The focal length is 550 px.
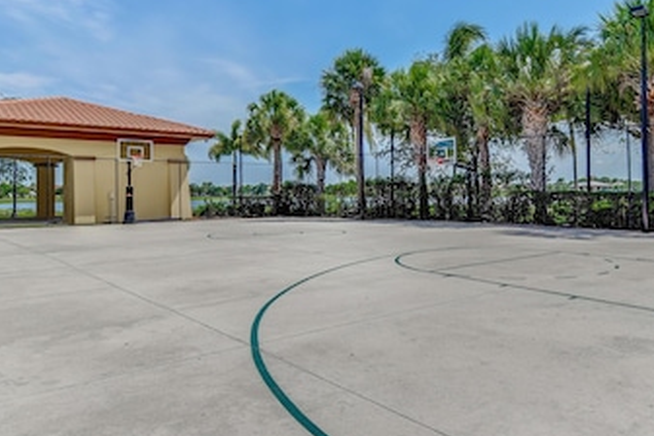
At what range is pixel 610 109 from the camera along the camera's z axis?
1734 centimetres

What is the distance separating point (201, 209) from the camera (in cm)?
2848

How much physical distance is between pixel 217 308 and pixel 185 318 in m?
0.47

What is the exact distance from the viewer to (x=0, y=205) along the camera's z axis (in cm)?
4620

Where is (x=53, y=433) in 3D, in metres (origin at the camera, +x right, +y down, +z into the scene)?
(-1.45, 1.15, 3.29)

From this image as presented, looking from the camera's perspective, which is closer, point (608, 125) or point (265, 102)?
point (608, 125)

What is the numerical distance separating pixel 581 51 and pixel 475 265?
39.2 ft

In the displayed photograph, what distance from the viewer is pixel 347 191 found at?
2573 centimetres

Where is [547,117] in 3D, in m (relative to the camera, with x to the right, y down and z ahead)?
(7.69, -3.49, 18.16)

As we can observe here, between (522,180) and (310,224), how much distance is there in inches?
305

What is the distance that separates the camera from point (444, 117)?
20.9 metres

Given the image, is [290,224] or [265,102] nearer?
[290,224]

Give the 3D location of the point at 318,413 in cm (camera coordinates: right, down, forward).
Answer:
(-3, 113, 329)

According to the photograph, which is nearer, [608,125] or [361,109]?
[608,125]

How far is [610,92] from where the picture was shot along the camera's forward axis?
1627cm

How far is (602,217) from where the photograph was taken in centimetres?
1621

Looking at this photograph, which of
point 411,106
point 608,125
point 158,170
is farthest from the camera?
point 158,170

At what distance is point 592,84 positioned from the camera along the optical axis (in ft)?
50.8

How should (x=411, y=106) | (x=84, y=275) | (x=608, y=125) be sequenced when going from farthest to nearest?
(x=411, y=106) → (x=608, y=125) → (x=84, y=275)

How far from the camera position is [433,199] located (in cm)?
2183

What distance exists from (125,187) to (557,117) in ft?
59.3

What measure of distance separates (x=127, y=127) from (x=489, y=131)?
15249 mm

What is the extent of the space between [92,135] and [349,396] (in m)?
23.5
